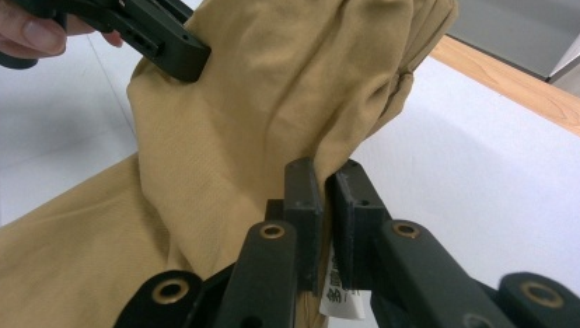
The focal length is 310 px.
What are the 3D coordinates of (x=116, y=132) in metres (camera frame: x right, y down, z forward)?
(-0.141, -0.026, 0.247)

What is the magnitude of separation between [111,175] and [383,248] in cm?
19.6

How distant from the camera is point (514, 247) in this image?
18.3 cm

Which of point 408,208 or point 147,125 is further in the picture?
point 408,208

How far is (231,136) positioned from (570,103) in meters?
0.369

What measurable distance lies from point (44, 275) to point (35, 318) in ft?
0.075

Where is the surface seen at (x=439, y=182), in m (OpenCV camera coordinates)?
(0.107, 0.013, 0.216)

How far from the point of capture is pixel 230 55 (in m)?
0.119

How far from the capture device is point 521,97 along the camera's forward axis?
31.7 centimetres

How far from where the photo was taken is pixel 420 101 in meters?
0.277

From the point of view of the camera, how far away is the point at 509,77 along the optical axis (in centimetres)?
34.2

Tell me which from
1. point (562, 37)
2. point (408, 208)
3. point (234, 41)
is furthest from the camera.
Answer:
point (562, 37)

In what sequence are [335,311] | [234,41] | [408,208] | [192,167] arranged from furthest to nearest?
[408,208]
[192,167]
[234,41]
[335,311]

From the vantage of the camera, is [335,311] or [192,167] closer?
[335,311]

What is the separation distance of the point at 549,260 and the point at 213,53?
21.9 centimetres

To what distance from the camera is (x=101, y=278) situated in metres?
0.165

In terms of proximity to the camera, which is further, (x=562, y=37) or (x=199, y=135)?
(x=562, y=37)

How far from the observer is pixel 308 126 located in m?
0.099

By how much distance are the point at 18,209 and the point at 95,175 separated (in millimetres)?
52

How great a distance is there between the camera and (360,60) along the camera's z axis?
0.286ft

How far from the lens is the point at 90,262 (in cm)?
17.1

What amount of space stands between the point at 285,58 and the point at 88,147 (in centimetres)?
20.9

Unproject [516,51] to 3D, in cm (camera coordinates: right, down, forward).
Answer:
(103.6, -51.7, 137.7)
